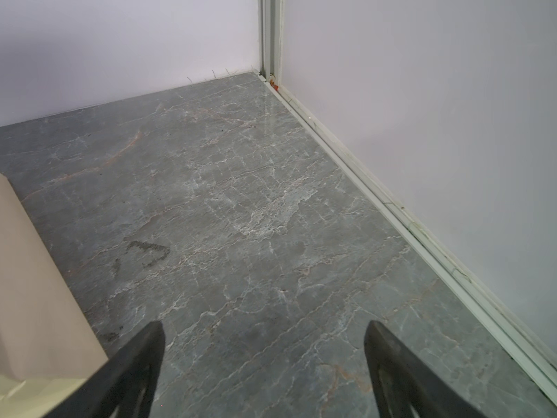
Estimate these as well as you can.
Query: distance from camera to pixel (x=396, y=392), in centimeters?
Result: about 7.7cm
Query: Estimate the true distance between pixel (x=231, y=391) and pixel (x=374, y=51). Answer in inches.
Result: about 13.5in
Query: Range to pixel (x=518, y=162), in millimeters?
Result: about 199mm
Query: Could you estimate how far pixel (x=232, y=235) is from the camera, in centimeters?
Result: about 22.8cm
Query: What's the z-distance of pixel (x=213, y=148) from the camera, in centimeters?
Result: about 30.3cm
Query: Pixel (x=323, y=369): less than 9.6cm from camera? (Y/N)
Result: N
